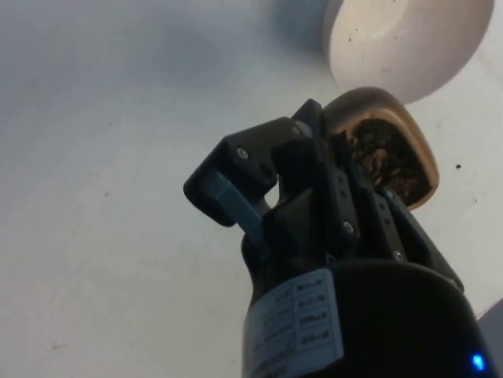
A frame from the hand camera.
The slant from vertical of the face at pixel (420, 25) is 37°.
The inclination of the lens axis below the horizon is 47°.
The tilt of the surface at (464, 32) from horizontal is 67°.
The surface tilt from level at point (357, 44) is 31°.
